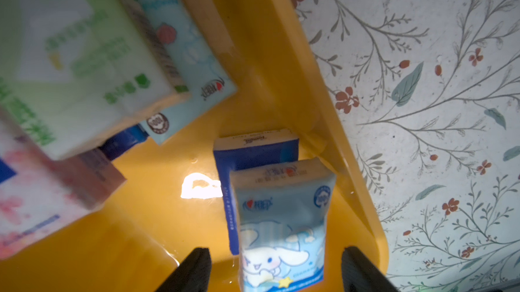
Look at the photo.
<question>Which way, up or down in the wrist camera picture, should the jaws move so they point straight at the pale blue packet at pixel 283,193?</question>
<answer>up</answer>
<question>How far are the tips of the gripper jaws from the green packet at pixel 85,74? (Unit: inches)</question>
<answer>3.9</answer>
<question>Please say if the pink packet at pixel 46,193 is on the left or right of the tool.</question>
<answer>left</answer>
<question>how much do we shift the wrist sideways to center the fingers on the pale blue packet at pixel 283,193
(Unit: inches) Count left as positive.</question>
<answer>-0.2</answer>
